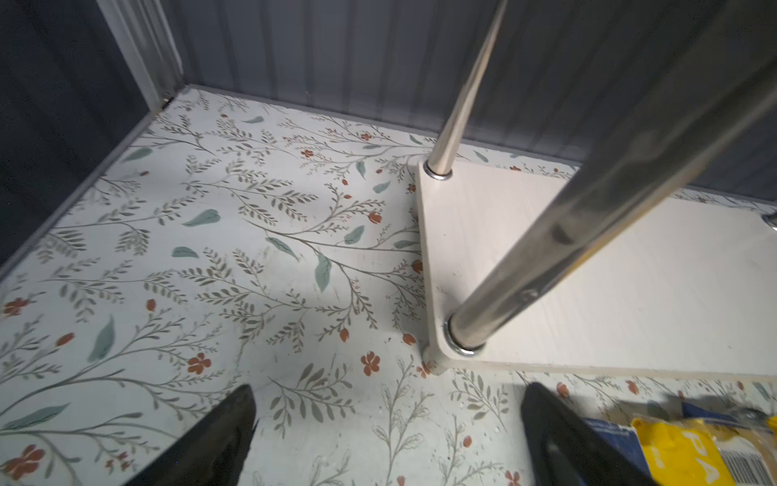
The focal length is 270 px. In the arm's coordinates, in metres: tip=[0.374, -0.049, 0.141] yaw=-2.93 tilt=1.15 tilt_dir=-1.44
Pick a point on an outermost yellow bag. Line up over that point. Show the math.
Outermost yellow bag: pixel (684, 458)
Spot straight below the gripper: (354, 440)
Error right in the picture ≈ 0.246 m
Error up in the picture ≈ -0.011 m
Picture right, in the arm's axes = (cos(yaw), sin(yaw)) = (cos(-2.93), sin(-2.93)) = (-0.978, -0.210)
Picture up, in the arm's axes = (-sin(yaw), cos(yaw)) = (0.210, -0.978)
Move = error right × picture right + error up × picture up = 0.246 × (-0.978, -0.210) + (-0.011) × (0.210, -0.978) = (-0.243, -0.041) m
Goal = tip + move = (0.374, -0.049) + (-0.243, -0.041) = (0.131, -0.090) m
Length of the move = √((-0.243)² + (-0.041)²) = 0.246 m
Lined up already (within 0.02 m)? 0.246 ≥ 0.02, so no
